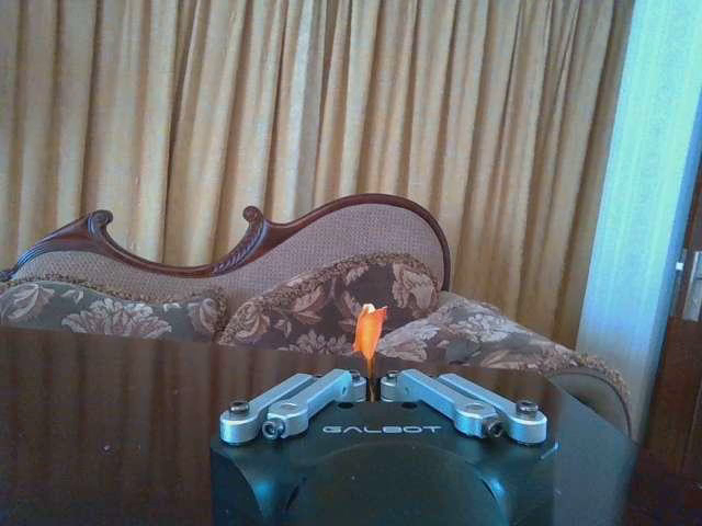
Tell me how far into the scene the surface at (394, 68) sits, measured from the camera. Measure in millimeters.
2191 millimeters.

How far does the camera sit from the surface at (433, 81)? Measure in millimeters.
2216 millimeters.

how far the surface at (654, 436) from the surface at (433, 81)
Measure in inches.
72.2 inches.

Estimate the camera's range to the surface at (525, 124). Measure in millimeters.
2281 millimeters.

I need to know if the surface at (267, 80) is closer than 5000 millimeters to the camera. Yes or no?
Yes.

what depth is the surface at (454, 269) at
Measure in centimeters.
232.3 centimeters.

